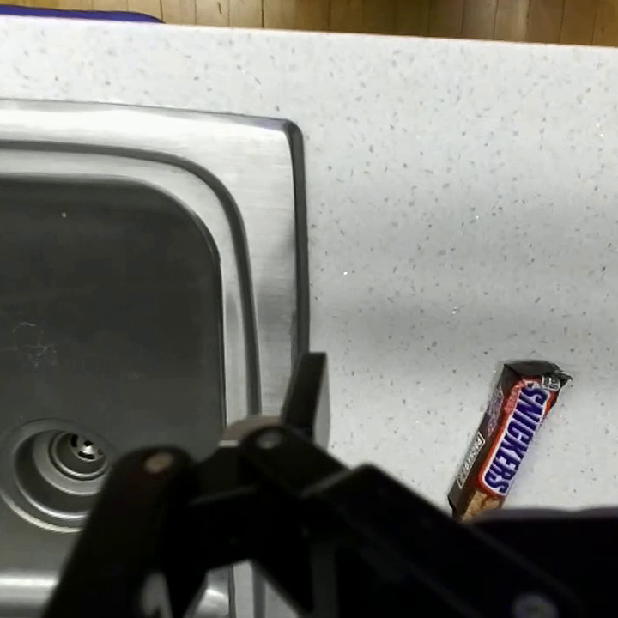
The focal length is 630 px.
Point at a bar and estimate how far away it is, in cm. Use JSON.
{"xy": [511, 433], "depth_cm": 36.1}
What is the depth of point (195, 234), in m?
0.355
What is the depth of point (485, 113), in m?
0.323
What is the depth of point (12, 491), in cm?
55.8
